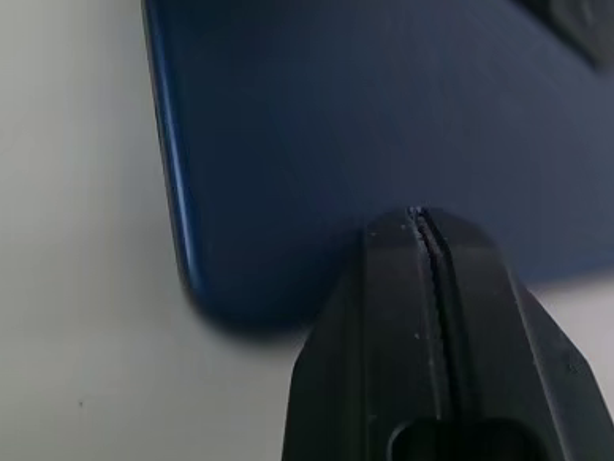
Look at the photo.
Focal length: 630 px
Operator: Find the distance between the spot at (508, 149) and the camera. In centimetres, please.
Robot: About 11.4 cm.
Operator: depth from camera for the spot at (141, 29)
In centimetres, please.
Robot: About 11.9 cm.
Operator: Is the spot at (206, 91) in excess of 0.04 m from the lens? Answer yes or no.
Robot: yes
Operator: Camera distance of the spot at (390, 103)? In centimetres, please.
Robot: Roughly 10.9 cm.
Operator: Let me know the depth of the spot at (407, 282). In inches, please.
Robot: The camera is 2.7 in from the spot at (407, 282).
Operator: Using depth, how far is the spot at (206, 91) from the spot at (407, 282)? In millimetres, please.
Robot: The distance is about 52 mm.
